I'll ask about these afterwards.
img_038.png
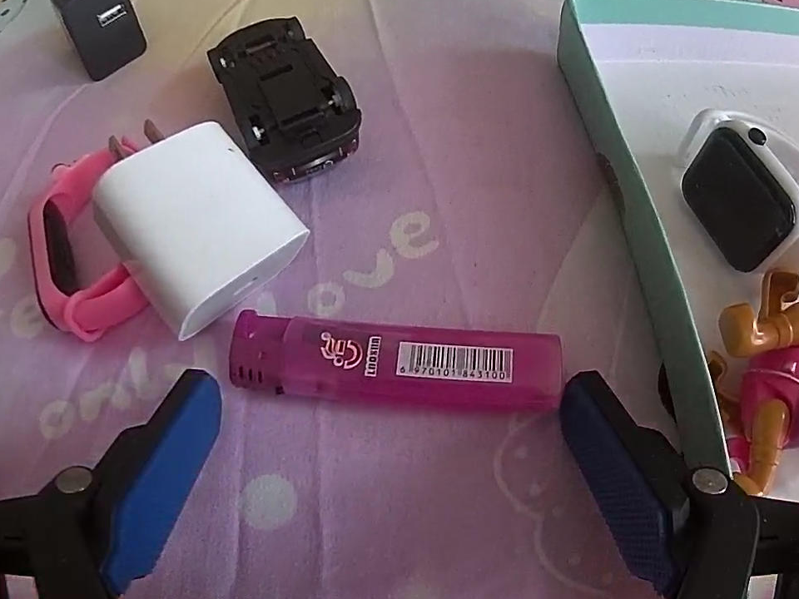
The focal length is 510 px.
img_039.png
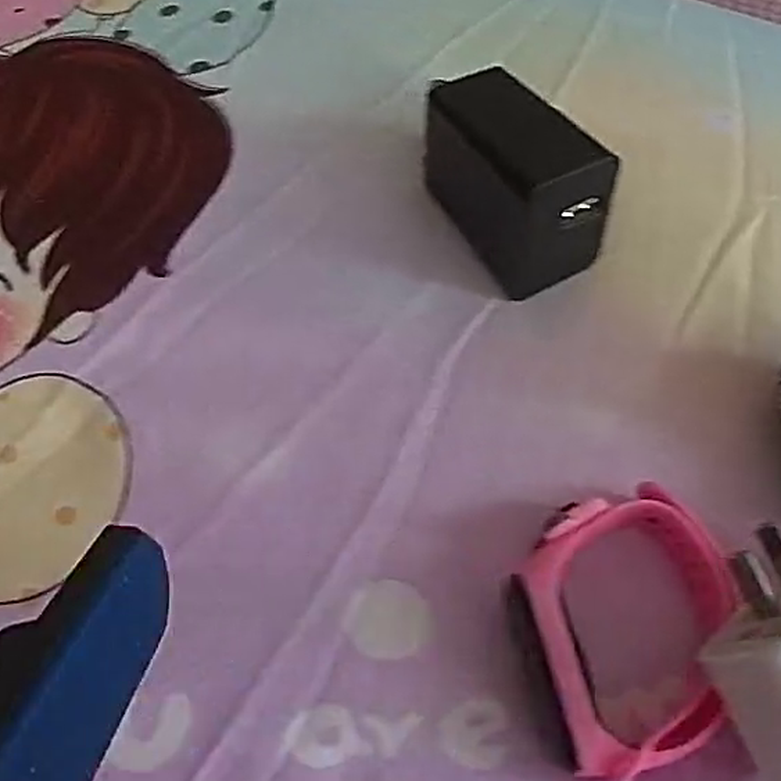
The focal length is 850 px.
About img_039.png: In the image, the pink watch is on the right.
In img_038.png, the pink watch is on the left.
